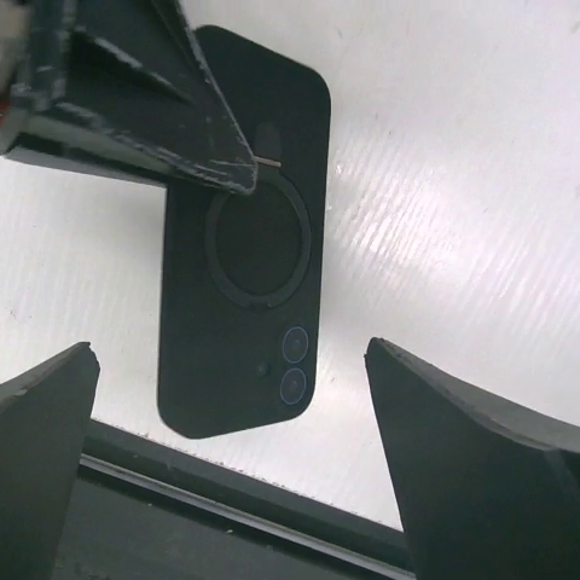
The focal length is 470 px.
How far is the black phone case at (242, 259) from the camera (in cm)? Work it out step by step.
True span ≈ 15.5 cm
Endpoints: (233, 430), (254, 44)
Apparent span = √((254 − 233)² + (430 − 44)²) = 387 px
Depth = focal length × true span ÷ apparent span = 470 × 15.5 ÷ 387 = 18.8 cm
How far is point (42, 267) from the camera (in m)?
0.245
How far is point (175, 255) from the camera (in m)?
0.168
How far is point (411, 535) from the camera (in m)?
0.113
